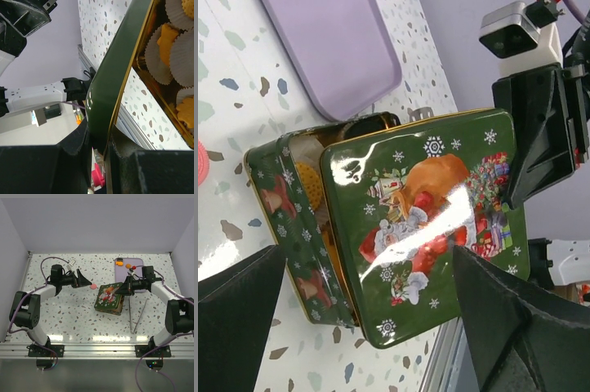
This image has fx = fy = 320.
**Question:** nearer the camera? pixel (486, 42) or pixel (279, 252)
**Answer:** Pixel (279, 252), by the look of it.

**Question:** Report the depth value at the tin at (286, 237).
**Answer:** Estimated at 0.258 m.

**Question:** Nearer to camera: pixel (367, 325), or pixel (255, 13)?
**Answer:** That's pixel (367, 325).

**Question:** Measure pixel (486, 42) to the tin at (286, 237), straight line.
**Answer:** My estimate is 0.251 m.

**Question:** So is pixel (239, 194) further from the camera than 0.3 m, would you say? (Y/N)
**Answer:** N.

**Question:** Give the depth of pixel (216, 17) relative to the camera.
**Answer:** About 0.255 m.

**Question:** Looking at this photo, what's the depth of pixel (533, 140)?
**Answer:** 0.279 m from the camera.

